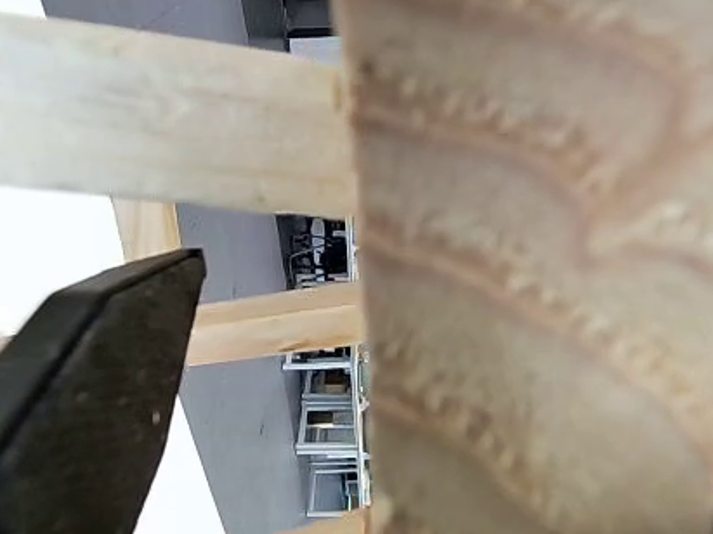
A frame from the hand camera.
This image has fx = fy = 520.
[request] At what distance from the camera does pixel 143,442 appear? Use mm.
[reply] 78 mm
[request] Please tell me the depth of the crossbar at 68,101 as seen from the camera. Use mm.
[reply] 68 mm
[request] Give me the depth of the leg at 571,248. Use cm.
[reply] 3.9 cm
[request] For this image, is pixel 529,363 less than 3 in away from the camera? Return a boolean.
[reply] True
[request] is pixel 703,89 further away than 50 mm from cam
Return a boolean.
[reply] False
